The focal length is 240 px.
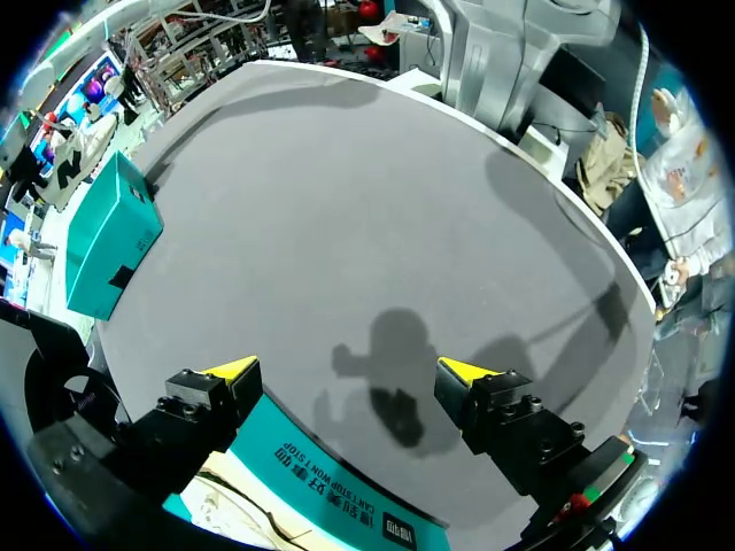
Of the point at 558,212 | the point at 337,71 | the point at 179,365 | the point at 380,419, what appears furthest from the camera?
the point at 337,71

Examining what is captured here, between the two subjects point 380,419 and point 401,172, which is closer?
point 380,419

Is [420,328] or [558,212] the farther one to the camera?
[558,212]

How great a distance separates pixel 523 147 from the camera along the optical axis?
26.00 inches

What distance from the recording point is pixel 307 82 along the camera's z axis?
51.7cm

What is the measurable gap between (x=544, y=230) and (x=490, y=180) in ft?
0.43

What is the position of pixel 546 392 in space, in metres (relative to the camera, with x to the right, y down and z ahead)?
(0.277, 0.174, 0.251)

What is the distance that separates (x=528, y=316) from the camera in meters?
0.29

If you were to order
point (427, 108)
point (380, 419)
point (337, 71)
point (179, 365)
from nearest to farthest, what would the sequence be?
point (380, 419) < point (179, 365) < point (427, 108) < point (337, 71)

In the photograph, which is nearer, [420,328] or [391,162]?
[420,328]

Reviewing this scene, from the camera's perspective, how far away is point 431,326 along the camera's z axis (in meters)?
0.30

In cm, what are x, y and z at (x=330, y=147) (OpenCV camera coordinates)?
(-5.6, -23.9, 41.1)

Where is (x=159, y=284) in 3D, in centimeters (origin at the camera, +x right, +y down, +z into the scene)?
(-39.4, 1.8, 35.6)

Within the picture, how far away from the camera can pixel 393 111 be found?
17.21 inches

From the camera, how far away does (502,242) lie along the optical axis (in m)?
0.33

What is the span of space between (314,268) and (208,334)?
202 millimetres

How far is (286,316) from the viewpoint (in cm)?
32.0

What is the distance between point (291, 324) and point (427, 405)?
211mm

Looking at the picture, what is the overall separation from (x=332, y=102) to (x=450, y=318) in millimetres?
523

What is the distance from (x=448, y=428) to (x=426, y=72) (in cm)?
134.1

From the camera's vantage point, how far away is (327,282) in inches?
13.01

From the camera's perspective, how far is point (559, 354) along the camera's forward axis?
10.44 inches

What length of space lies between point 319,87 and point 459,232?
52.5 centimetres
